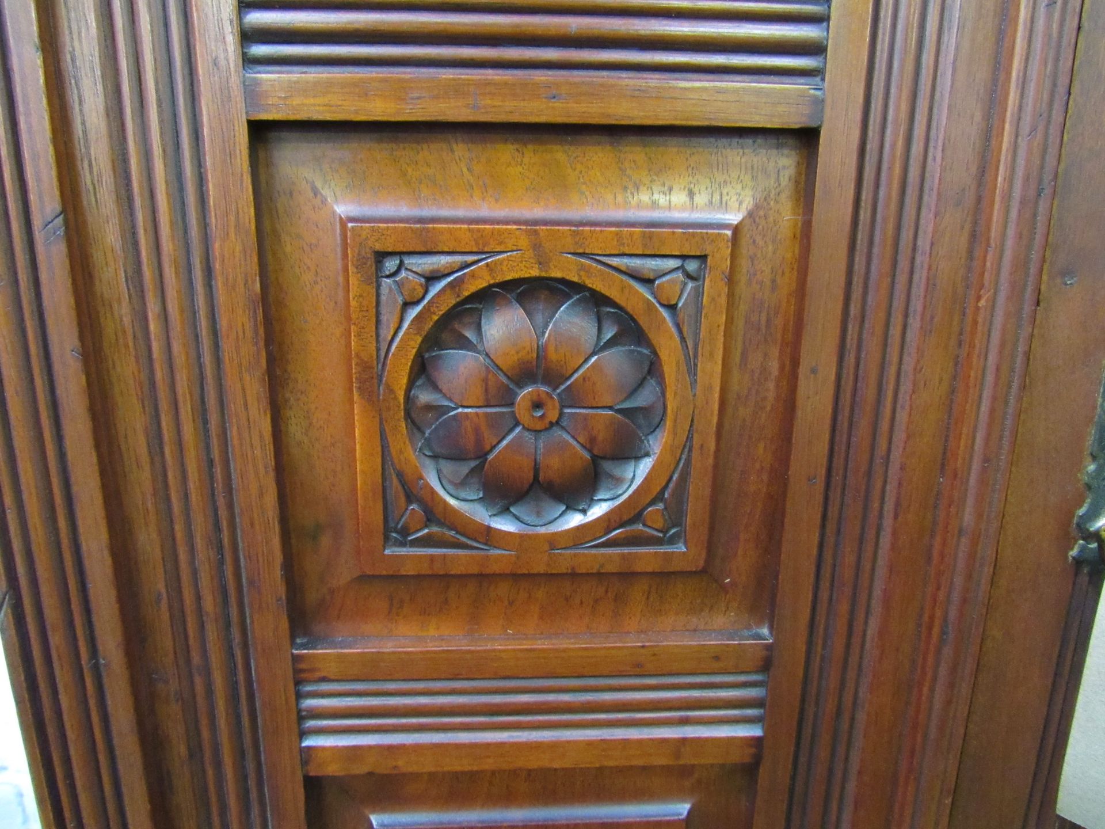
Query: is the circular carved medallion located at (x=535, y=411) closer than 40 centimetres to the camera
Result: Yes
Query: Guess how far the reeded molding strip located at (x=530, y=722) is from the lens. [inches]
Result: 9.9 inches
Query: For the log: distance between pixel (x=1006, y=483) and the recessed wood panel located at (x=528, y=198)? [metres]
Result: 0.170 metres
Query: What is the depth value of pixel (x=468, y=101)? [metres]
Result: 0.215 metres
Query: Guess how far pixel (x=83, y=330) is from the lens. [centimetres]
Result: 21.6 centimetres
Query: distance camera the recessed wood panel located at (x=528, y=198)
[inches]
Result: 8.9 inches
